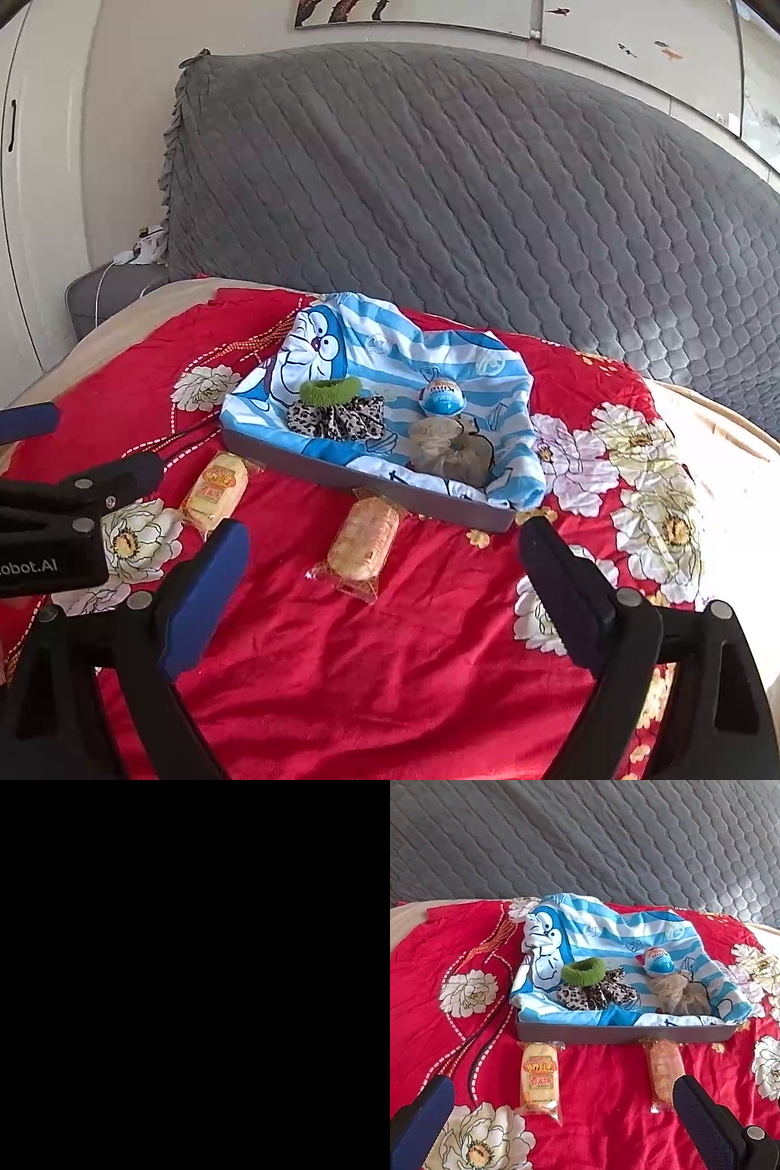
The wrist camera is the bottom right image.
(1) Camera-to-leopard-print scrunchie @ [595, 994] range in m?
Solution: Around 0.354 m.
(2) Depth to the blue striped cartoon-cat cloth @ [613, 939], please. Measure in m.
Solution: Estimated at 0.455 m.
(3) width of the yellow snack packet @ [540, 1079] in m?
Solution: 0.041 m wide.
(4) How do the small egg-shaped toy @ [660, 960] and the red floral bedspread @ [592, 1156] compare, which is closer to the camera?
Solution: Going with the red floral bedspread.
